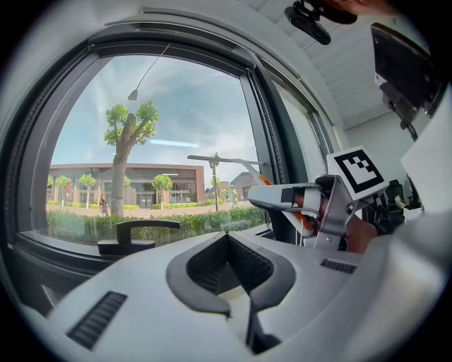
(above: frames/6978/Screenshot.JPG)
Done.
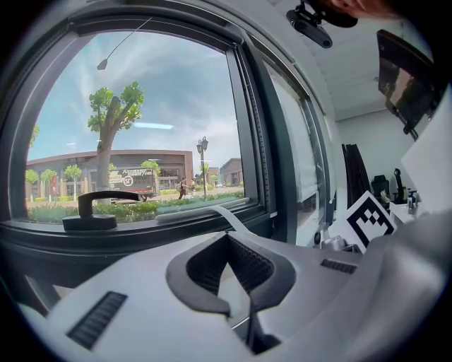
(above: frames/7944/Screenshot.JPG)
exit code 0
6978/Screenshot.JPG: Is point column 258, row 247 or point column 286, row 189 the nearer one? Point column 258, row 247, it seems.
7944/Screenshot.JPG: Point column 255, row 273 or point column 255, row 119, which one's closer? Pretty sure it's point column 255, row 273.
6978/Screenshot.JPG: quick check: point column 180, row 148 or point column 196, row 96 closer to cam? I'd say point column 180, row 148.
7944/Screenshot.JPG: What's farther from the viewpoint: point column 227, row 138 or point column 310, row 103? Point column 310, row 103, by depth.
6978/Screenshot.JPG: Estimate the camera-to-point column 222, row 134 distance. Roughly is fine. Its depth is about 344 mm.
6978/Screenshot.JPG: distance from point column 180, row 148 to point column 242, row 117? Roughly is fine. Somewhere around 291 mm.
